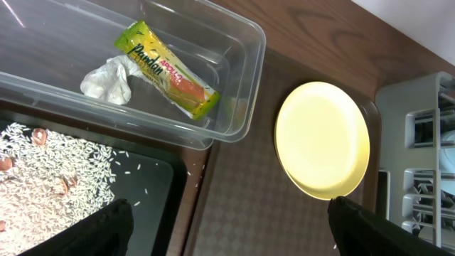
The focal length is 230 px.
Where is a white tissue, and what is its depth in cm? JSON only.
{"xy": [104, 86], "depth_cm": 24.6}
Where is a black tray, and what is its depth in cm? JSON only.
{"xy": [160, 177], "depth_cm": 28.7}
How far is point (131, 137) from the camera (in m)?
0.280
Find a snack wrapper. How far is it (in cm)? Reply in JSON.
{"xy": [182, 87], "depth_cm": 29.6}
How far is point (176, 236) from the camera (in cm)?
28.3
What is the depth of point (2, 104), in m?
0.241
